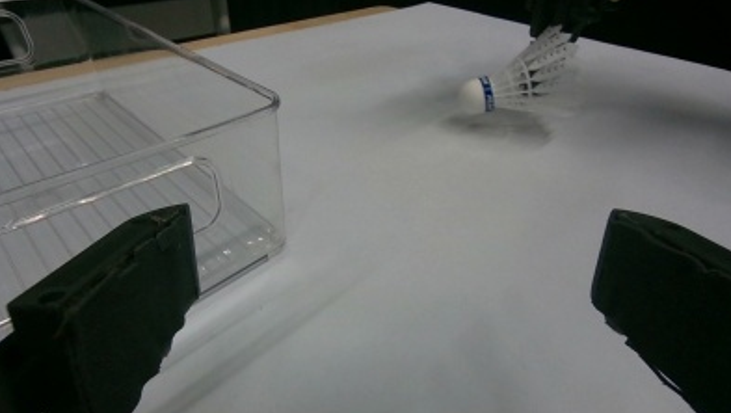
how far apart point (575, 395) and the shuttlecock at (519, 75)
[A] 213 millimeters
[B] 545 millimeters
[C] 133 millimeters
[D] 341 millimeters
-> [A] 213 millimeters
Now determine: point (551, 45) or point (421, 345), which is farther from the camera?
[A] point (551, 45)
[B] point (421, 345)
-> [A] point (551, 45)
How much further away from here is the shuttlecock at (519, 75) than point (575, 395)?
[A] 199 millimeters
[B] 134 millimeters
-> [B] 134 millimeters
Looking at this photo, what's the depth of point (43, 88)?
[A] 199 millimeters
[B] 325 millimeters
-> [B] 325 millimeters
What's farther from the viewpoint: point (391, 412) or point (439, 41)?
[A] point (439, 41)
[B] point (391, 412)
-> [A] point (439, 41)
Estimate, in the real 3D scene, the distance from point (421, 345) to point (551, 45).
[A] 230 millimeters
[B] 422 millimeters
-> [A] 230 millimeters
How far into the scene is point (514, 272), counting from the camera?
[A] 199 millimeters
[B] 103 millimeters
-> [A] 199 millimeters
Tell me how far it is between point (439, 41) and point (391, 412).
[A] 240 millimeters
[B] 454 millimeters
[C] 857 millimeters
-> [B] 454 millimeters
